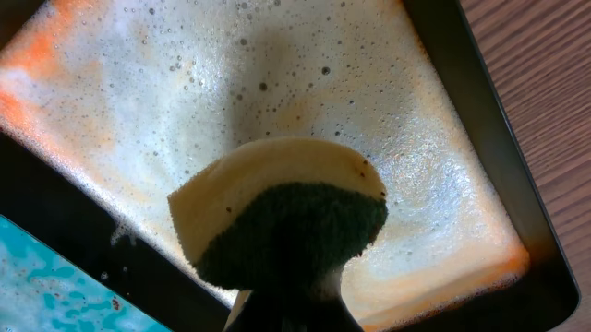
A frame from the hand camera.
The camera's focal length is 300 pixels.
Operator: From where this photo was taken, how far away is pixel column 319, row 220?
Robot: 6.7 centimeters
Operator: Find the real distance, not the image one, between pixel column 281, row 221 and pixel column 37, row 90.
Robot: 13.7 centimeters
Operator: Distance of pixel column 37, row 90 from the lens?
Robot: 13.2 centimeters
Operator: which one closer to camera, pixel column 281, row 221 or pixel column 534, row 22?
Robot: pixel column 281, row 221
Operator: what's the real distance pixel column 119, row 115 to pixel column 565, row 263
Robot: 21.8 centimeters
Operator: Please tell me the depth of pixel column 565, row 263 as seen from the camera.
Robot: 13.7 centimeters
Operator: If I'm looking through this camera, how far away is pixel column 147, row 292?
Robot: 15.8 centimeters
